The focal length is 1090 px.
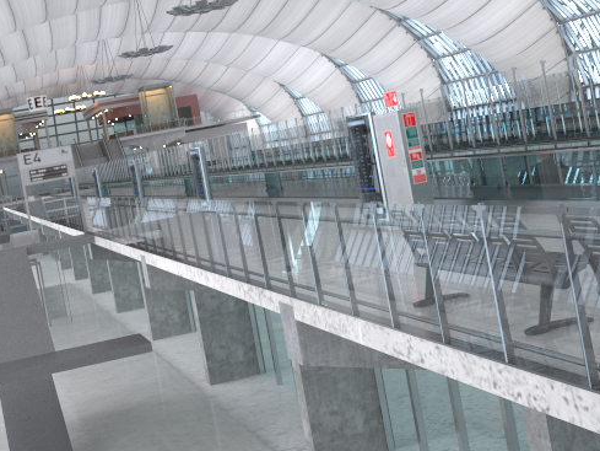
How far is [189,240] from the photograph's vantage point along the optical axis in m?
16.8

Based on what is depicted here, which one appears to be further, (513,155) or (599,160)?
(513,155)

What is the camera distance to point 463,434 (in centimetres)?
1939

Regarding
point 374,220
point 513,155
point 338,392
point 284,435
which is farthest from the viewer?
point 284,435

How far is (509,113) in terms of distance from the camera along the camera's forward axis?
19416 millimetres

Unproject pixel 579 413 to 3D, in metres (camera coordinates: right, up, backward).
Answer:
(1.63, -1.09, -6.60)

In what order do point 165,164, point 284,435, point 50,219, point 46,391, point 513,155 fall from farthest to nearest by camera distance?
point 165,164 → point 50,219 → point 46,391 → point 284,435 → point 513,155

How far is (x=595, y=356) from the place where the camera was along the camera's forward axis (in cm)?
627

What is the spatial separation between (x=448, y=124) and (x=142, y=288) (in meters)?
22.4

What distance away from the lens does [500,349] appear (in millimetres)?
7384

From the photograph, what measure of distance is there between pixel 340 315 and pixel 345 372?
12.6m

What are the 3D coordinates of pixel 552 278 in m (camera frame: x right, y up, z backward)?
(1.47, -0.30, -6.54)

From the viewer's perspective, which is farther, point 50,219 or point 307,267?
point 50,219

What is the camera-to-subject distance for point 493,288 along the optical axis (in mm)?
7283

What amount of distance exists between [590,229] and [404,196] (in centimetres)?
1133

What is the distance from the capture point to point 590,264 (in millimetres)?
6116

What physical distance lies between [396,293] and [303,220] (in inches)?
87.8

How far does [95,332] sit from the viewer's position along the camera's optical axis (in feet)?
150

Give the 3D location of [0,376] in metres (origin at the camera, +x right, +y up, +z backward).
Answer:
(-6.19, -3.13, -22.34)

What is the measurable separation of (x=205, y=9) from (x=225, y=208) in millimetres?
45862

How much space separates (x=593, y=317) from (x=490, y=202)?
11.1 m

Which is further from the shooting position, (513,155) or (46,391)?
(46,391)

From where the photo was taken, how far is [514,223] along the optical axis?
6832 millimetres
